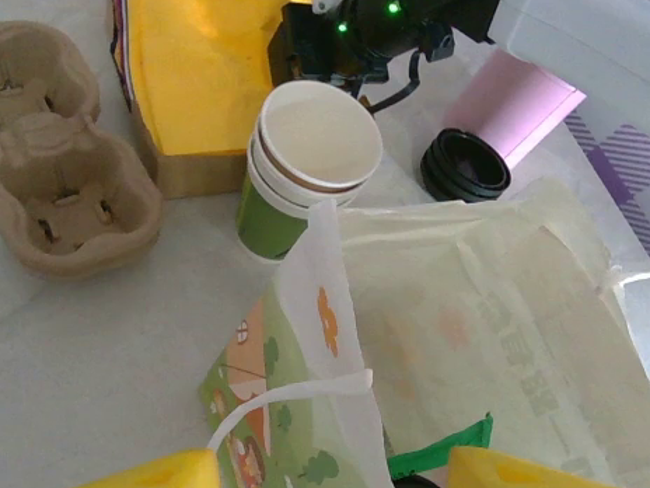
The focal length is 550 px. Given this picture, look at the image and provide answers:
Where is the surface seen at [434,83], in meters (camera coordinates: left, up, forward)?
(-0.135, 0.196, 0.681)

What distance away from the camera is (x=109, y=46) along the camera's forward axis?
529mm

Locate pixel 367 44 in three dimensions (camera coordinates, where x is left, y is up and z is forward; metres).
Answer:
(-0.032, 0.150, 0.419)

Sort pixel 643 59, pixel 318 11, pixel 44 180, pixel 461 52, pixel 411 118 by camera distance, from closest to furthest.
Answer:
1. pixel 643 59
2. pixel 44 180
3. pixel 318 11
4. pixel 411 118
5. pixel 461 52

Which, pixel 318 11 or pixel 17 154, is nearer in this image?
pixel 17 154

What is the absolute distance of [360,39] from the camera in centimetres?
42.4

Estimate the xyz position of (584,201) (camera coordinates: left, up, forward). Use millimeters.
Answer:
(-321, 52, 678)

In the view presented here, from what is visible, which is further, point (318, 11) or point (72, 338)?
point (318, 11)

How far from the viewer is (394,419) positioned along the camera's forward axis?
42.1cm

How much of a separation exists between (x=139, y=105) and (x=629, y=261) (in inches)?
22.50

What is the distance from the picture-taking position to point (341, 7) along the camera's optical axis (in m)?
0.44

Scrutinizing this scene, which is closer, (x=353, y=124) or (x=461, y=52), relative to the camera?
(x=353, y=124)

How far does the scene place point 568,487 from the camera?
7.2cm

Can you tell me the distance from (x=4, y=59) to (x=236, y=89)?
0.608 feet

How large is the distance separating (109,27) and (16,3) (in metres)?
0.08

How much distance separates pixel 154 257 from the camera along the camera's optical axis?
0.44m

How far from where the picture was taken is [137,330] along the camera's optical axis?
41.0cm

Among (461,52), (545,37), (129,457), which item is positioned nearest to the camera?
(545,37)

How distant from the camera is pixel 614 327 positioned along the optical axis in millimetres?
281

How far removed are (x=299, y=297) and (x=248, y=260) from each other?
0.832 feet

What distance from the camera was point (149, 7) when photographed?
49.1 cm

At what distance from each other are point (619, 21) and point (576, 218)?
10.9 centimetres

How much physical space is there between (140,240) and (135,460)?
151 mm
